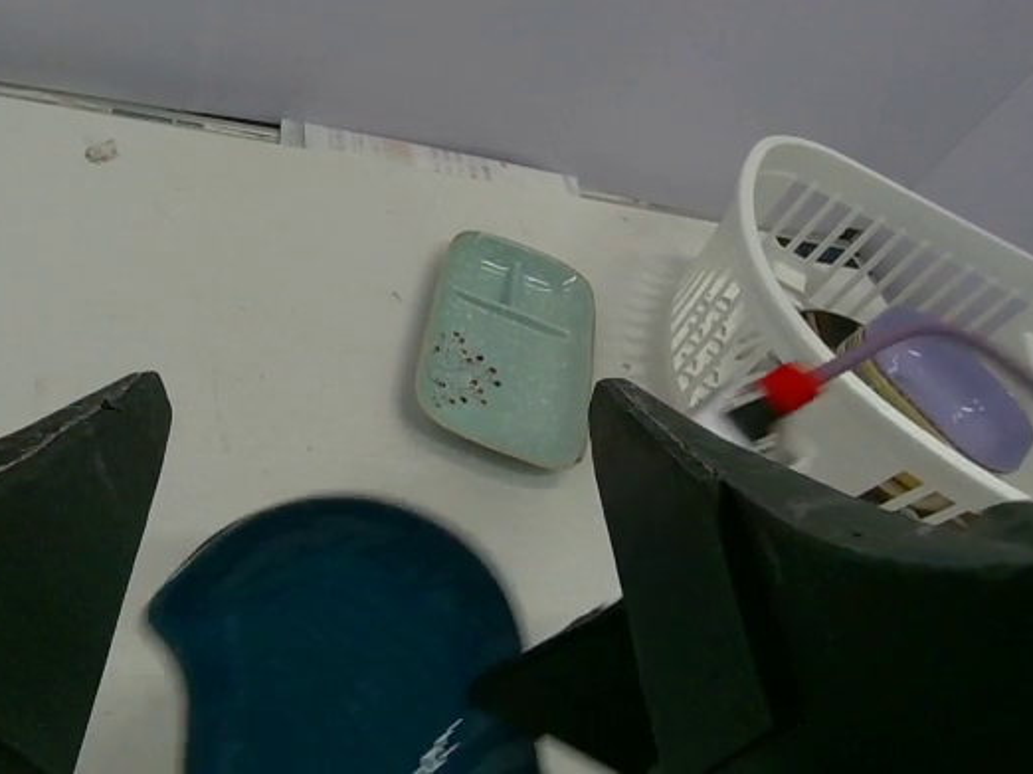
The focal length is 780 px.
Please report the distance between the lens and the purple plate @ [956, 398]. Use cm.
61.2 centimeters
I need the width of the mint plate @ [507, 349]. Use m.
0.139 meters
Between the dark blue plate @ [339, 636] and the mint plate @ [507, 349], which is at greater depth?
the mint plate
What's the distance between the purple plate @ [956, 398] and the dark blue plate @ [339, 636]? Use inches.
21.6 inches
